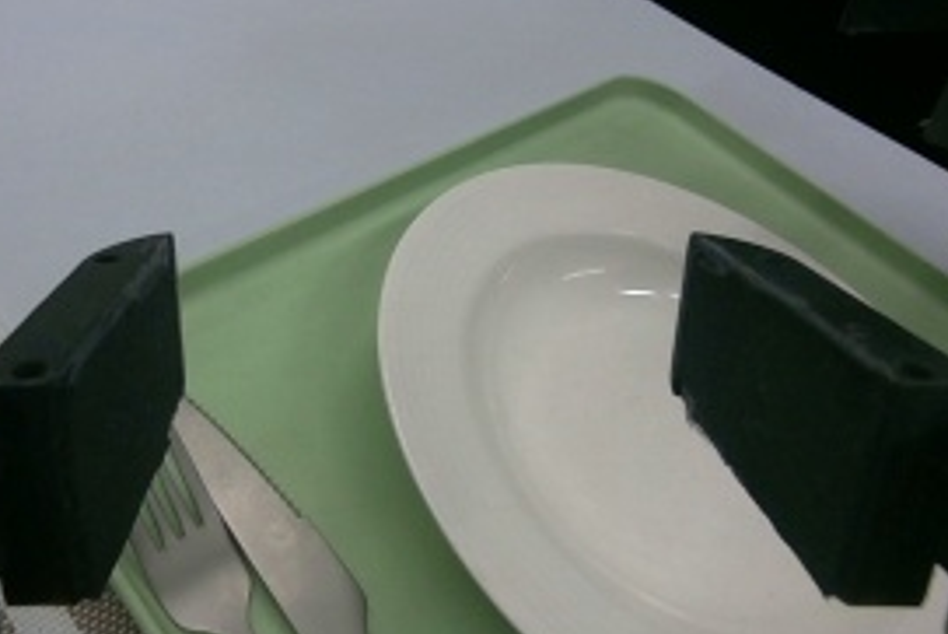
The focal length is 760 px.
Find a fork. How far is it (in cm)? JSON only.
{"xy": [183, 548], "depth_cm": 19.9}
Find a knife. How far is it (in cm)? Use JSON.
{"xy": [309, 579], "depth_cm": 20.2}
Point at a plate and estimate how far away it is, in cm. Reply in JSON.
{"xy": [620, 551], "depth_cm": 23.0}
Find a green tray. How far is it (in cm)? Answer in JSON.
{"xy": [281, 295], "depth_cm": 26.9}
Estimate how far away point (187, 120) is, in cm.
33.1
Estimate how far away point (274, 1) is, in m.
0.42
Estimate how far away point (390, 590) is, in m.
0.21
